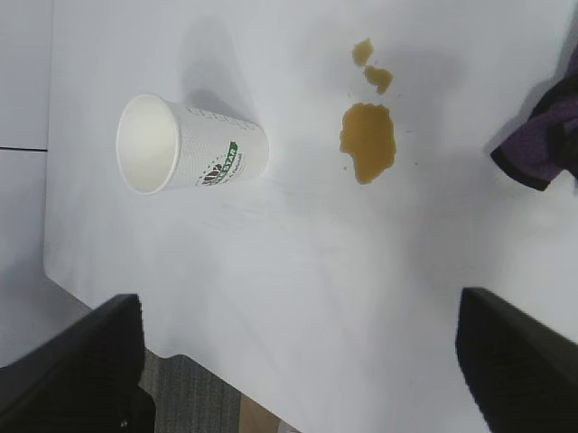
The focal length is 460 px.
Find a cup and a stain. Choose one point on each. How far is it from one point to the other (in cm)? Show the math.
Cup: pixel (157, 151), depth ~ 38.2 cm
Stain: pixel (368, 140), depth ~ 36.6 cm
Difference across the image ~ 17.1 cm
Depth difference = 38.2 - 36.6 = 1.6 cm
Total distance = sqrt(difference across the image**2 + depth difference**2) = sqrt(17.1**2 + 1.6**2) = 17.2 cm
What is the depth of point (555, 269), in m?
0.28
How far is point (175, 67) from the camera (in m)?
0.52
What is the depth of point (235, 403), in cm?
153.6
